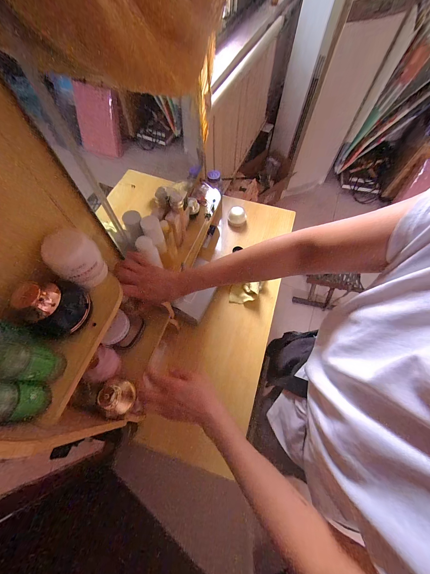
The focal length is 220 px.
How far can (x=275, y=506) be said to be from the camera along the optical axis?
0.940 feet

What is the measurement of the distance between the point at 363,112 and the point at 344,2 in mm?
796

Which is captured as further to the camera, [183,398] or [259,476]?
[183,398]

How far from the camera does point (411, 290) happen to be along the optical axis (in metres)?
0.203

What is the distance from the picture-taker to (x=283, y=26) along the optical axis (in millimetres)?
1034

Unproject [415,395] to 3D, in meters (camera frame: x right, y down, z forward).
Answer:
(0.151, 0.081, 0.166)

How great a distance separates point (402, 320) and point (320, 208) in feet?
6.459

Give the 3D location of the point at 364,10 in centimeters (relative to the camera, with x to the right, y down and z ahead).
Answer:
(60.9, -112.1, 91.4)

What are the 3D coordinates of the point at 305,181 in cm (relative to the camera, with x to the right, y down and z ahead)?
(71.1, -82.4, 174.5)

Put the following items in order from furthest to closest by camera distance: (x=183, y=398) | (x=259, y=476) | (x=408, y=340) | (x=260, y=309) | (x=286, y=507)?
1. (x=260, y=309)
2. (x=183, y=398)
3. (x=259, y=476)
4. (x=286, y=507)
5. (x=408, y=340)

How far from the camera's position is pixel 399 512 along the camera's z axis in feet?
0.540

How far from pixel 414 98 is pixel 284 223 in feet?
4.181

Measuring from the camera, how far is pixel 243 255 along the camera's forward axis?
374 mm

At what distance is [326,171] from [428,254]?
75.95 inches

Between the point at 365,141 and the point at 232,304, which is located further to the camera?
the point at 365,141

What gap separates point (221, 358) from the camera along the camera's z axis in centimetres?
60.2

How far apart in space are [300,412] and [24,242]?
0.472m

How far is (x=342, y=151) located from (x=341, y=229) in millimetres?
1764

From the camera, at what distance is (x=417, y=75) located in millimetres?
1165

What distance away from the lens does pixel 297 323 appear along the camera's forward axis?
128.2 cm

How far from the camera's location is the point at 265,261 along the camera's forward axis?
358mm

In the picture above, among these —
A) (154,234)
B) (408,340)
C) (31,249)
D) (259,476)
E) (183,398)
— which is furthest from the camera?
(154,234)

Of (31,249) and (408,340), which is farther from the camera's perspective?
(31,249)
